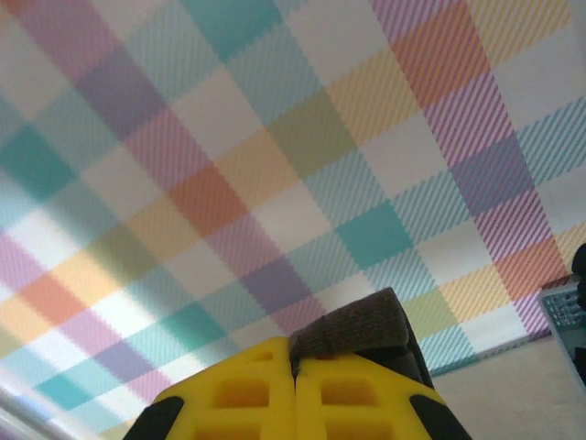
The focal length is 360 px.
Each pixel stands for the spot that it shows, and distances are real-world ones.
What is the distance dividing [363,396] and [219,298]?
54.8 cm

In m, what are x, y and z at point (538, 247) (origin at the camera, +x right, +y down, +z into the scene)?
(0.365, 0.039, 0.520)

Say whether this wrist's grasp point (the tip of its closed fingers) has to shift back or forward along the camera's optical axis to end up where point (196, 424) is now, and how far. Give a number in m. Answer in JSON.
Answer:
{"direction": "back", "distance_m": 0.036}

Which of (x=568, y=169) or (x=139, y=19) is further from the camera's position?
(x=568, y=169)

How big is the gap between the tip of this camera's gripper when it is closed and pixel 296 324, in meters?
0.538

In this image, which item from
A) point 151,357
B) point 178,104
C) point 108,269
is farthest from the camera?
point 151,357

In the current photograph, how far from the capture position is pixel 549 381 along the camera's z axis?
0.518 metres

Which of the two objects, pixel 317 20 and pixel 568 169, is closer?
pixel 317 20

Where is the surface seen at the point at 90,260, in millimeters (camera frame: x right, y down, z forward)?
(-320, 64, 575)

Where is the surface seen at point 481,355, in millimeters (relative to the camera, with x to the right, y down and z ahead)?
(328, 228, 608)

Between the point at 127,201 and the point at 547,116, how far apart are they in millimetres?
567

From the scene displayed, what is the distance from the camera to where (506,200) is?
490 millimetres

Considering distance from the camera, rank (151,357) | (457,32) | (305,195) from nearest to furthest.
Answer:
(457,32) → (305,195) → (151,357)

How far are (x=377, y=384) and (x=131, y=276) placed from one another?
0.588 m

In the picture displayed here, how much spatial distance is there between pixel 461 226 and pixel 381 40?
276 millimetres

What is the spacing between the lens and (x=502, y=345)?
0.600 metres

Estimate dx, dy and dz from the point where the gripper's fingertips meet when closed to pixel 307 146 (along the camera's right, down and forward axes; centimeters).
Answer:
(2.3, -13.3, 37.7)

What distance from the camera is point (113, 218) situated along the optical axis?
0.536 metres

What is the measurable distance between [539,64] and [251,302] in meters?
0.508

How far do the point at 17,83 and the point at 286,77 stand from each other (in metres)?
0.340

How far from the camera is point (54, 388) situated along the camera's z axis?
0.730 m

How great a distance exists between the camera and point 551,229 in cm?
50.6

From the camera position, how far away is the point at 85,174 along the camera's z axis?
0.505 metres

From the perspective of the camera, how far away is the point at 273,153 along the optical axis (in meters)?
0.476

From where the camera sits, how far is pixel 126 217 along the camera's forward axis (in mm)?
534

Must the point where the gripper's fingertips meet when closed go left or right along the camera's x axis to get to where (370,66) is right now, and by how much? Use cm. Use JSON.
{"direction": "right", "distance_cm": 9.5}

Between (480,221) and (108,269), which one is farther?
(108,269)
